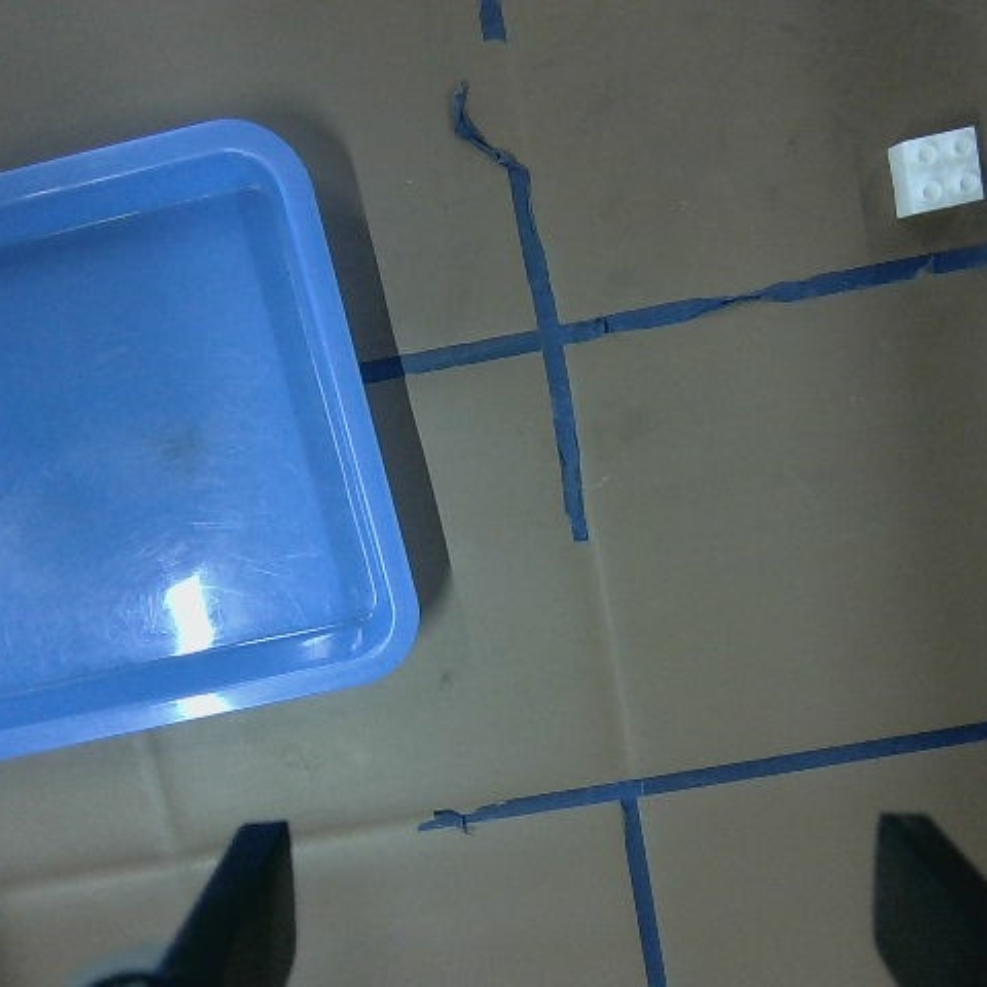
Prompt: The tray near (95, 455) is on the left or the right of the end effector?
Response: left

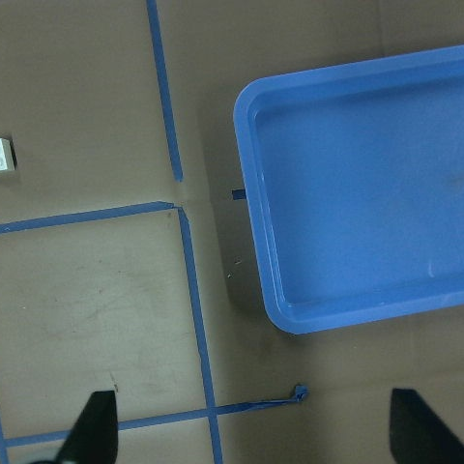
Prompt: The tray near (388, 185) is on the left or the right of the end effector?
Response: right

